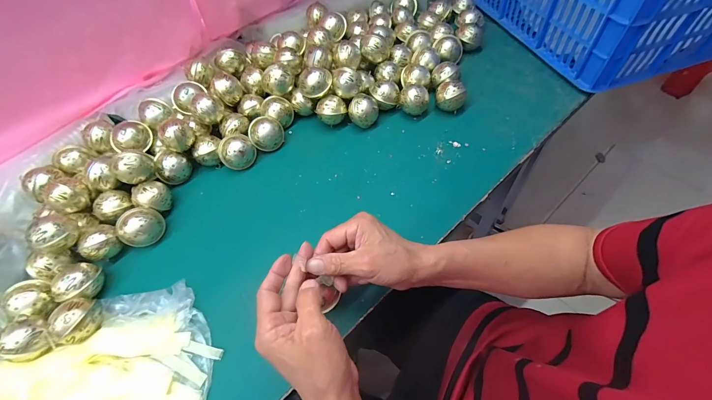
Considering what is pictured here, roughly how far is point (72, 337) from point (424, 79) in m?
0.704

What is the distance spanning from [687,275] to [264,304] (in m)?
0.366

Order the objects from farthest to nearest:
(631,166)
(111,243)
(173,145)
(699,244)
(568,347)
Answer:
(631,166), (173,145), (111,243), (568,347), (699,244)

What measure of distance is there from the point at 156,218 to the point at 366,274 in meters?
0.390

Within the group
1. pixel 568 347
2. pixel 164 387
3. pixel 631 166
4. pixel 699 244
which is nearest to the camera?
pixel 699 244

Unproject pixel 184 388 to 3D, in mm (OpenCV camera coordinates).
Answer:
(-212, 234, 400)

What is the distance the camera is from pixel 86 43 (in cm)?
86.8

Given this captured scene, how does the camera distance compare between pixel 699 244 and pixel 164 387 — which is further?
pixel 164 387

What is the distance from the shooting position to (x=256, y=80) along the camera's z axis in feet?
2.200

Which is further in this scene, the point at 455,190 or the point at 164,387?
the point at 455,190

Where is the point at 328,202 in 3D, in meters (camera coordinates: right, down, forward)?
(-0.047, 0.005, 0.545)

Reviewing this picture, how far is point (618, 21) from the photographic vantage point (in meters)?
0.569

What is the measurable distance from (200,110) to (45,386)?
451 millimetres

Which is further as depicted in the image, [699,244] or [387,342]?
[387,342]

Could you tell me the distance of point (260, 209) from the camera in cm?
56.0

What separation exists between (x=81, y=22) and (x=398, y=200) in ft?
3.403

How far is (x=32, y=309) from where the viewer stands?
461mm

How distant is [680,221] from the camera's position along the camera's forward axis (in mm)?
318

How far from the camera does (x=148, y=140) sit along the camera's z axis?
60.7cm

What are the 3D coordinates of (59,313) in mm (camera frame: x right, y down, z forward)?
(-396, 152, 431)

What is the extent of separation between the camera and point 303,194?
55.9cm

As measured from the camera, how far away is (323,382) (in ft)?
0.893

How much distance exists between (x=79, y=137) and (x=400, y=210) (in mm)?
646
